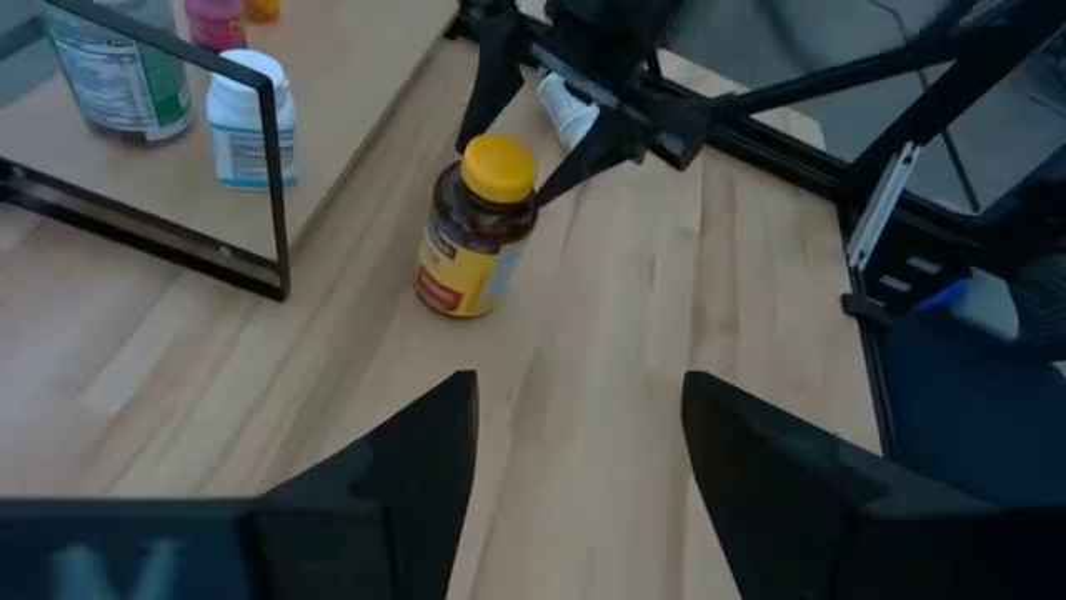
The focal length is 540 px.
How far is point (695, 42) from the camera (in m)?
2.805
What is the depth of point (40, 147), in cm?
33.5
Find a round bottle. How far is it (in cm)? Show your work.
Location: (483, 219)
Edge pixels: (432, 215), (527, 237)
Span in the image = √((527 - 432)² + (237 - 215)²) = 98 px
Actual span ≈ 6.3 cm
Depth = focal length × actual span / span in the image = 540 × 6.3 / 98 = 34.7 cm
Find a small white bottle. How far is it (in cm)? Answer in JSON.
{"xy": [235, 119], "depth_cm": 31.9}
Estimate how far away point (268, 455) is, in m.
0.325
